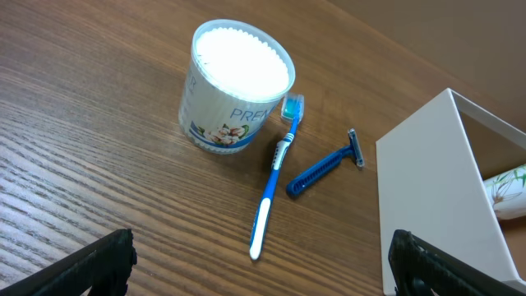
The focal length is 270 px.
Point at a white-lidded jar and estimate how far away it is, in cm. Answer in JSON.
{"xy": [227, 107], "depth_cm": 18.8}
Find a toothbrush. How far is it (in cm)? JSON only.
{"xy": [292, 103], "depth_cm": 30.0}
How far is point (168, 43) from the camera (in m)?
0.290
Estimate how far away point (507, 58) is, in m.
0.550
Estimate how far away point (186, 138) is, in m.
0.235
